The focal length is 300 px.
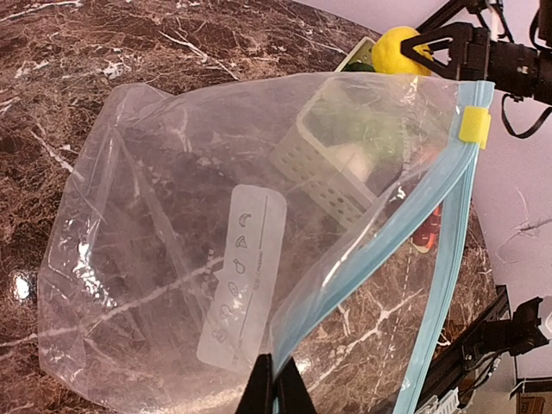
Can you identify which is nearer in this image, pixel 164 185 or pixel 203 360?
pixel 203 360

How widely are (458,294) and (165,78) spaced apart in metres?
0.576

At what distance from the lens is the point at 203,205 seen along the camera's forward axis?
0.287 meters

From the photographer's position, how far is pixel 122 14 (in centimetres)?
31.2

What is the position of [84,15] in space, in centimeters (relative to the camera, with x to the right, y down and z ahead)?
(-24.6, -25.9, 28.5)

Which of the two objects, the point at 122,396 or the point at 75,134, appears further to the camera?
the point at 75,134

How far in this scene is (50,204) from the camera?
21.7 cm

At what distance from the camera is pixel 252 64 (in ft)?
1.256

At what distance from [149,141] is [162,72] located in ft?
0.321

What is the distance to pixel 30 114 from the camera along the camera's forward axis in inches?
8.90

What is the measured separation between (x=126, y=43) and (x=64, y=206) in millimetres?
219

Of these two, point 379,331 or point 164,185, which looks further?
point 379,331

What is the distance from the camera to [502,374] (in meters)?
0.465

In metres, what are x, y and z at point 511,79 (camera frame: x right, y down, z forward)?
(0.246, -0.129, 0.208)

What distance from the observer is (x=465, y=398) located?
0.380 meters

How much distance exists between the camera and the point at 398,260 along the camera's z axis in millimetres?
391

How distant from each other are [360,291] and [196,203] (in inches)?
8.69

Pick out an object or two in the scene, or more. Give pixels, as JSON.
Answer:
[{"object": "white label", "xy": [244, 276]}]
